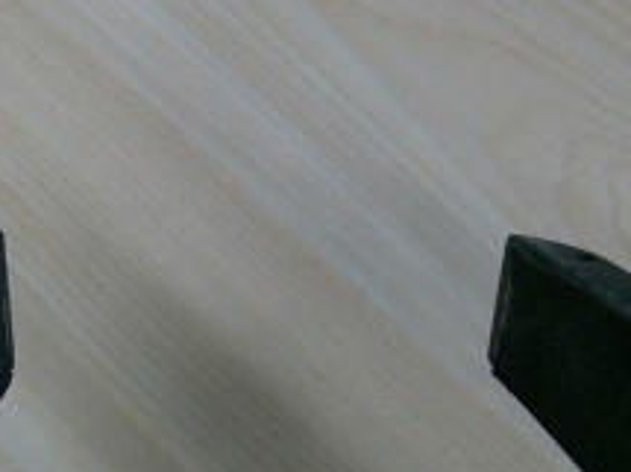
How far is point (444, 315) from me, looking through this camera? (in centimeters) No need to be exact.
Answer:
16 cm
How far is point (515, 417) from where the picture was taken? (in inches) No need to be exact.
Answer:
6 in
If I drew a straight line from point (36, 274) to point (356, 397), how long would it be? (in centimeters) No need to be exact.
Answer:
8 cm
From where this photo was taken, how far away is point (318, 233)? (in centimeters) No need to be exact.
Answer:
16 cm
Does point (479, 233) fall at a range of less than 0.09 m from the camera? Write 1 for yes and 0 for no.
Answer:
0
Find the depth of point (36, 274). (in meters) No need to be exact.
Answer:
0.14 m
